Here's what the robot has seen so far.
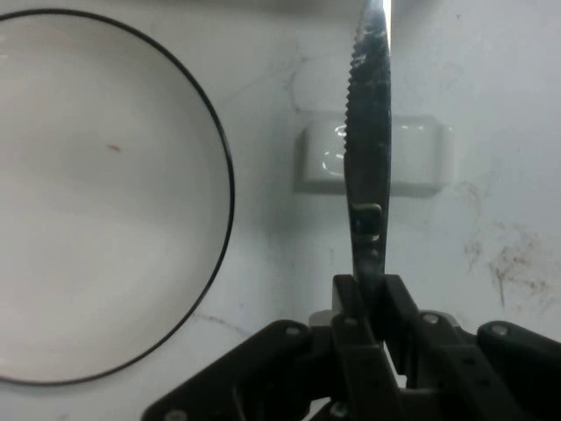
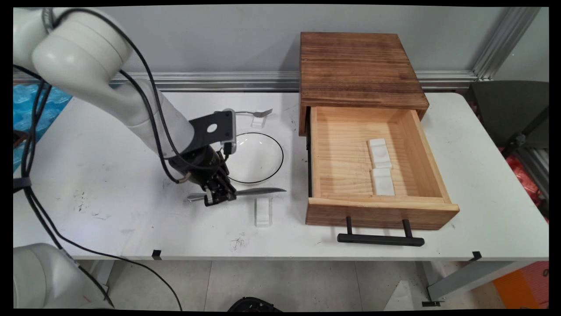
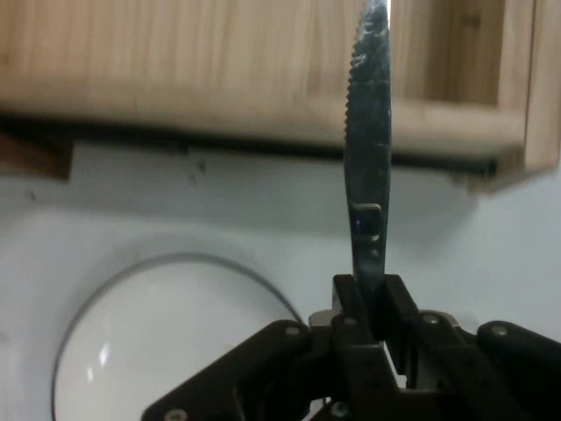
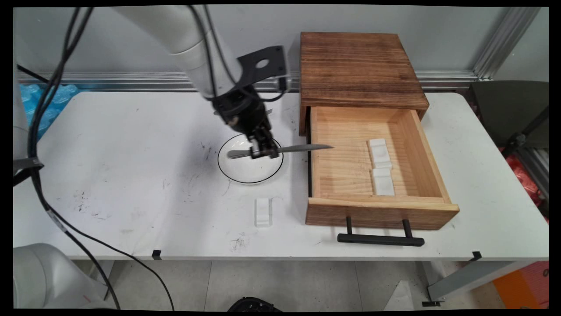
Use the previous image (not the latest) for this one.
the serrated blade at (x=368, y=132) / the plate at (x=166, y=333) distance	9.7 inches
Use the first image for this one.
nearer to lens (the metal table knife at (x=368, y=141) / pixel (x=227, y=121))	The metal table knife at (x=368, y=141)
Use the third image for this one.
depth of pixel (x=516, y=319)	13.7 inches
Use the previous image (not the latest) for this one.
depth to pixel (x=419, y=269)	14.1 inches
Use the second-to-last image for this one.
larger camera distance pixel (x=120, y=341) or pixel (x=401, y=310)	Pixel (x=120, y=341)
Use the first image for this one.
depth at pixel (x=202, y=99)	10.0 inches
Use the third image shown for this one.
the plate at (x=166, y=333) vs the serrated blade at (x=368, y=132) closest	The serrated blade
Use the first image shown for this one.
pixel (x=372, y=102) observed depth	6.6 inches
